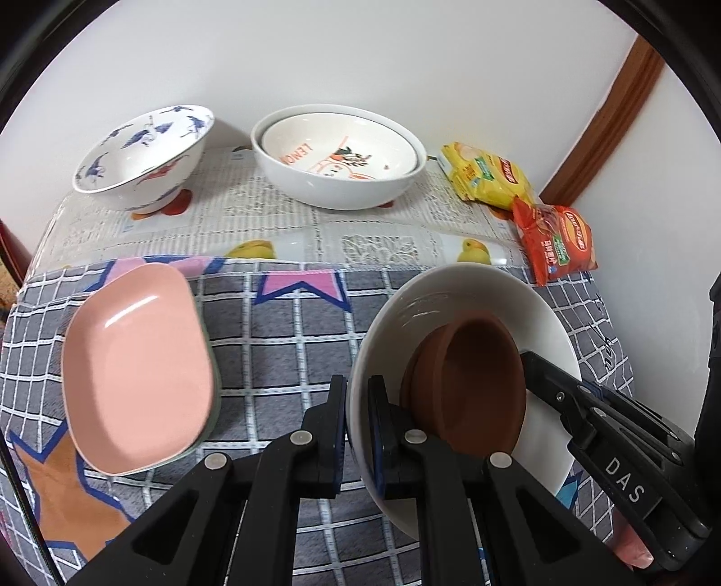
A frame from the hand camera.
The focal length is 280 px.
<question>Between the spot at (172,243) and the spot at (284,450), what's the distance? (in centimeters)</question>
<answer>about 25.5 cm</answer>
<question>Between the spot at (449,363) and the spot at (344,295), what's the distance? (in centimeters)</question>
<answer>about 13.2 cm</answer>
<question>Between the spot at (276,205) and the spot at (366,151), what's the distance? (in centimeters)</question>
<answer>about 15.2 cm</answer>
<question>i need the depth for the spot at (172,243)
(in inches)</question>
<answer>about 9.0 in</answer>
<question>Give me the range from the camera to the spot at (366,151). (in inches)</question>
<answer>about 13.0 in</answer>
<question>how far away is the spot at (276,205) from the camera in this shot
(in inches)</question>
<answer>about 11.0 in</answer>
